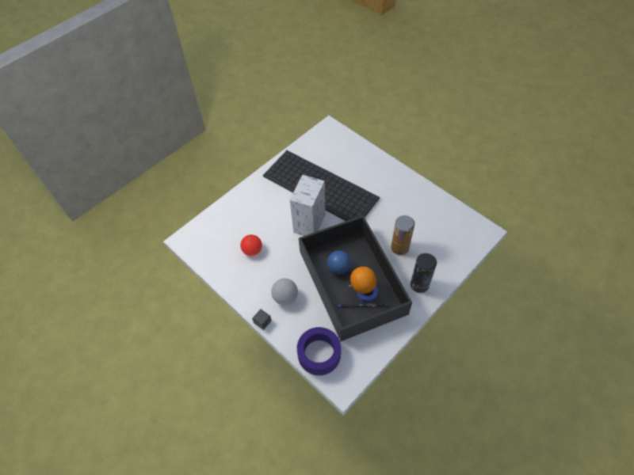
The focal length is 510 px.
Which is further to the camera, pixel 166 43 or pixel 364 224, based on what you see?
pixel 166 43

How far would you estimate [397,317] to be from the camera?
1.361 meters

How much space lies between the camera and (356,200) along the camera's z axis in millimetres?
1575

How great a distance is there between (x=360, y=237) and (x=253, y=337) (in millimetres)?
846

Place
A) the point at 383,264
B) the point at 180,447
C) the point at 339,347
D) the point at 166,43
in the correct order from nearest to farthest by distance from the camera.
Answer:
1. the point at 339,347
2. the point at 383,264
3. the point at 180,447
4. the point at 166,43

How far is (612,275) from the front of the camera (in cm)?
225.4

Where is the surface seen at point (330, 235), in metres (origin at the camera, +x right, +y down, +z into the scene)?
(0.038, -0.006, 1.480)

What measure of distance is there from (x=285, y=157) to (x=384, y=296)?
0.580 metres

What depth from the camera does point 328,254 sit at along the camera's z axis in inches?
58.59

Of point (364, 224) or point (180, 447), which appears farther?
point (180, 447)

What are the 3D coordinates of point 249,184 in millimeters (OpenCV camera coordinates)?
(-216, -168, 1642)

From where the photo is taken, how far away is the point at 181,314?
7.230 ft

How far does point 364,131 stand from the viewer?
276.6 centimetres

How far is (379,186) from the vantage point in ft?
5.329

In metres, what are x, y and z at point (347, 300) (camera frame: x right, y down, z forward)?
(0.083, 0.172, 1.406)

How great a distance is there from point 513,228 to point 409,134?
0.748 metres

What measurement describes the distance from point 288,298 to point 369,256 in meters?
0.282

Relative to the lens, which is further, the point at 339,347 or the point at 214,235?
the point at 214,235

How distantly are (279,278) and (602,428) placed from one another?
1.385m

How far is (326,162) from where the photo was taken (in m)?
1.684

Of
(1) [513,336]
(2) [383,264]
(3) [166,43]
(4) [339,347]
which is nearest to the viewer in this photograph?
(4) [339,347]

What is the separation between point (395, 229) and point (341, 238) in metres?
0.183

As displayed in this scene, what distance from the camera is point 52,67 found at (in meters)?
1.965
